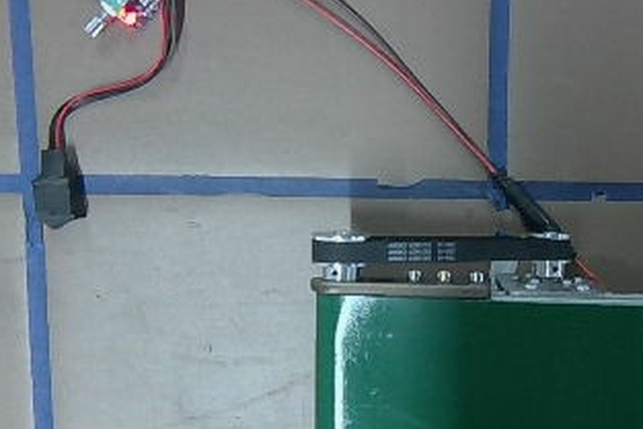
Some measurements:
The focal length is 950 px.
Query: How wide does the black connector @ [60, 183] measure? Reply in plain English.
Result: Just about 2.4 centimeters.
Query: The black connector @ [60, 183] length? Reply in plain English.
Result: That's around 3.7 centimeters.
